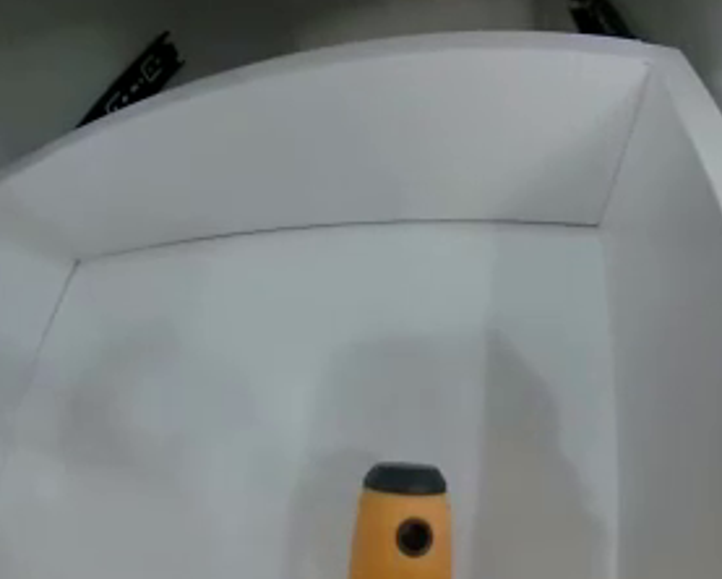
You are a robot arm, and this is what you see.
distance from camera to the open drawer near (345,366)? From where the picture was taken, the open drawer near (345,366) is about 15.4 cm away.
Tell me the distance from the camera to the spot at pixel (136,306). The spot at pixel (136,306) sits 21.0 cm from the camera.
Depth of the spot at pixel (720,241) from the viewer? From the lens, the spot at pixel (720,241) is about 6.8 cm away.
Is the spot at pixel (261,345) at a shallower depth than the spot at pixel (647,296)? no
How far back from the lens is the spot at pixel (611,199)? The spot at pixel (611,199) lies at roughly 13.9 cm from the camera.
